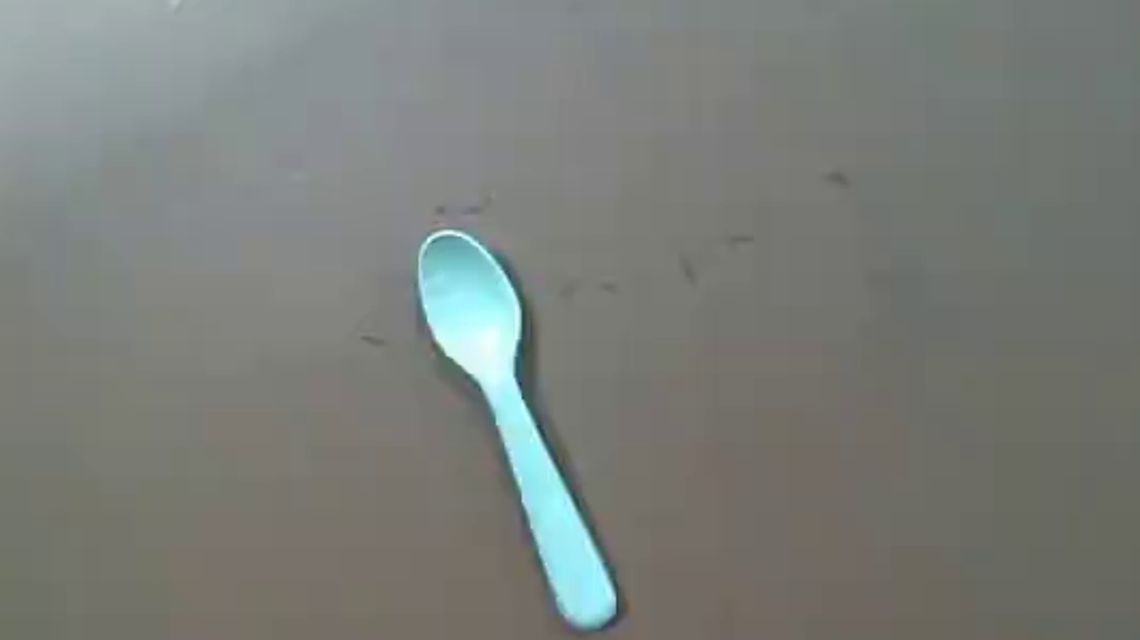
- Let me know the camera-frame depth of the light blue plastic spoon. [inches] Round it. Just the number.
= 11
